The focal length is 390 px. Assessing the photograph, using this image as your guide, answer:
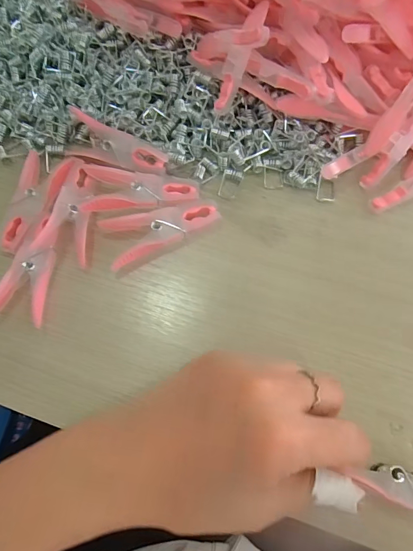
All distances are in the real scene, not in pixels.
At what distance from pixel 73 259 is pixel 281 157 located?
0.163 meters

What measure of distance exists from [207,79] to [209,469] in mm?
253

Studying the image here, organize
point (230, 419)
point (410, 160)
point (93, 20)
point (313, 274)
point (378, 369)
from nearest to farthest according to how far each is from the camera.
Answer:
point (230, 419) → point (378, 369) → point (313, 274) → point (410, 160) → point (93, 20)

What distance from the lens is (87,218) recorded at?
26.6cm

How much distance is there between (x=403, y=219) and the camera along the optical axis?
10.55 inches

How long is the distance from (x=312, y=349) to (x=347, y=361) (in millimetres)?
21

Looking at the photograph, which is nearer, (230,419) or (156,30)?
(230,419)

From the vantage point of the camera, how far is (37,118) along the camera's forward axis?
0.296 meters

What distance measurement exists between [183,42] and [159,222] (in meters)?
0.146

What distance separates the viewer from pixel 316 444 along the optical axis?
162mm

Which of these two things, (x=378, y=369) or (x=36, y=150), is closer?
(x=378, y=369)

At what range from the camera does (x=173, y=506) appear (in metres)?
0.165

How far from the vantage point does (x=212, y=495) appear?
0.525ft

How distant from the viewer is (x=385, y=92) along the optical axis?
27.7 cm

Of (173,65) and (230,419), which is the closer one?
(230,419)

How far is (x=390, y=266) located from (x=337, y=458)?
139 mm

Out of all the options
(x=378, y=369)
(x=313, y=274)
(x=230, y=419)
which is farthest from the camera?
(x=313, y=274)

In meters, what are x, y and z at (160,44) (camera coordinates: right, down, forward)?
(-0.035, -0.174, 0.296)

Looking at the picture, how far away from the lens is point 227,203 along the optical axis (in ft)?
0.909

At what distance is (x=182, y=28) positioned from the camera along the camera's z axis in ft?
0.958

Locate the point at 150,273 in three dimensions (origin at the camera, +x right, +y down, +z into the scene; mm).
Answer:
(-38, -2, 261)

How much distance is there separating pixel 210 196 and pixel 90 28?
0.171 m

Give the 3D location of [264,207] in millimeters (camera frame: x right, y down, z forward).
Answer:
(41, -47, 275)
